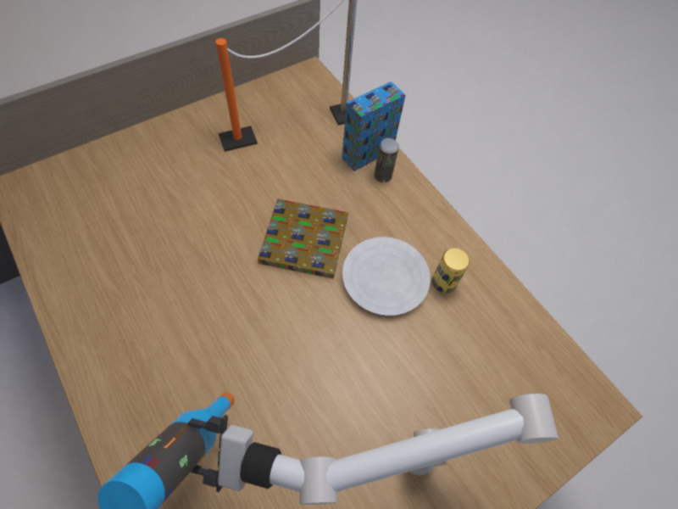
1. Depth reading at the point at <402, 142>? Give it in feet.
7.7
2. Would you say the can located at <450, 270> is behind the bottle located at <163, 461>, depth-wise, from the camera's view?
yes
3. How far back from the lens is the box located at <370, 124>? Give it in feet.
4.2
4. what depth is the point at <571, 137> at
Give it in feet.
8.0
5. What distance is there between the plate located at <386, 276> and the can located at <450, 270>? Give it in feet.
0.6
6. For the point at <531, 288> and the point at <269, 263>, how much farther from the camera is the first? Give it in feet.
2.5
